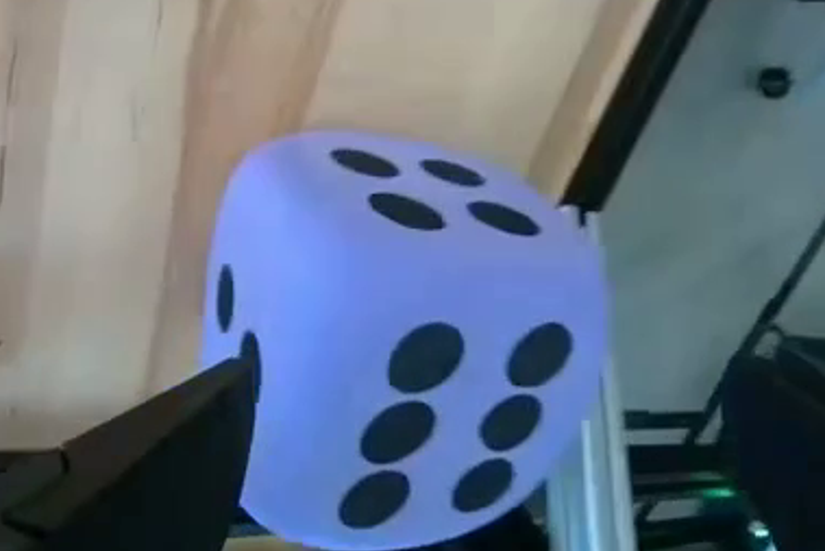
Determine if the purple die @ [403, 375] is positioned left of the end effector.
Yes
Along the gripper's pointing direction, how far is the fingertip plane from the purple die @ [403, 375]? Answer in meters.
Around 0.024 m forward.
